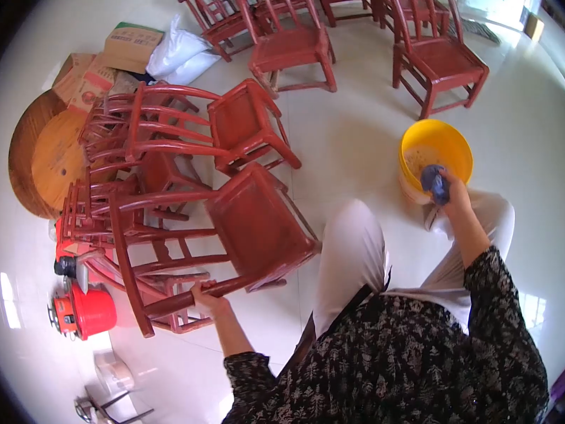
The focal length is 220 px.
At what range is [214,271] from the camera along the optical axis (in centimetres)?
114.5

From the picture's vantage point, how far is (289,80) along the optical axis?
3.590ft

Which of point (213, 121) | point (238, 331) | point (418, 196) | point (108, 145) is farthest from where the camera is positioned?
point (108, 145)

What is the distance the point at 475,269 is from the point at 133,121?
1006mm

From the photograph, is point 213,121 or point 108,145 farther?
point 108,145

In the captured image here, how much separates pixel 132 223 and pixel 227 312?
961 millimetres

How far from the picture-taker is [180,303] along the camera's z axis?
0.421m

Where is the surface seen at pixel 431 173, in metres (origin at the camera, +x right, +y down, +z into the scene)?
(0.352, -0.093, 0.422)

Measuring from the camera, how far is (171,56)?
1.194 meters

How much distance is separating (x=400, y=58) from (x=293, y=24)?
533 millimetres

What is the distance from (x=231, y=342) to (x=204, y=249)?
76.5 centimetres

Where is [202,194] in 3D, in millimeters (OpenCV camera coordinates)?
(-299, -67, 776)

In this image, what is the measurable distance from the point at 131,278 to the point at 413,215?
37.66 inches

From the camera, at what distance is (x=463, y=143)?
0.509 metres

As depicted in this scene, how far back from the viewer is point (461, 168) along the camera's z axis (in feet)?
1.942

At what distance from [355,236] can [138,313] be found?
0.505 metres

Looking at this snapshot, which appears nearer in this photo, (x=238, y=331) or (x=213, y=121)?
(x=238, y=331)

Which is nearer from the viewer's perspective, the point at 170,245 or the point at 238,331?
the point at 238,331

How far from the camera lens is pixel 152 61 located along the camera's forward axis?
1230 millimetres

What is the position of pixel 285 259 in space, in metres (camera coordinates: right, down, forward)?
(0.008, 0.135, 0.611)

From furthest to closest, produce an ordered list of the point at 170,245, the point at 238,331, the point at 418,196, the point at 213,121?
the point at 213,121, the point at 418,196, the point at 170,245, the point at 238,331

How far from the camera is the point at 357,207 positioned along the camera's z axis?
45.6 cm

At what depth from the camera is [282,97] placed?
1149 millimetres
